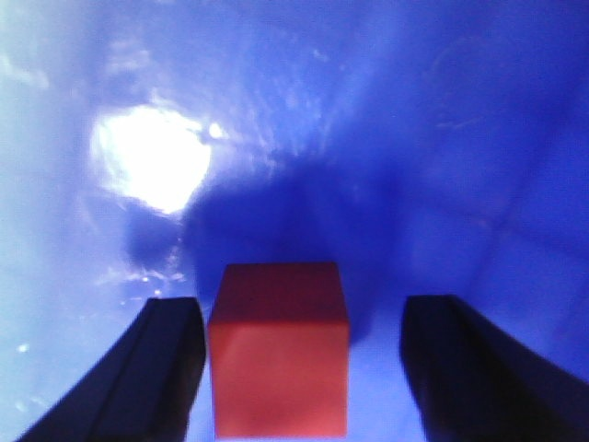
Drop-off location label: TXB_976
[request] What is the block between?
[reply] Two dark gripper fingers
[request] Compute the depth of the red cube @ (279, 360) in camera coordinates. (Unit: inches)
[reply] 4.6
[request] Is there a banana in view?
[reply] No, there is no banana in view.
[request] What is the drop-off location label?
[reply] The drop-off location label is TXB_976.
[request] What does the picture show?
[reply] A red block sits between two dark gripper fingers over a shiny blue surface with a bright glare spot.
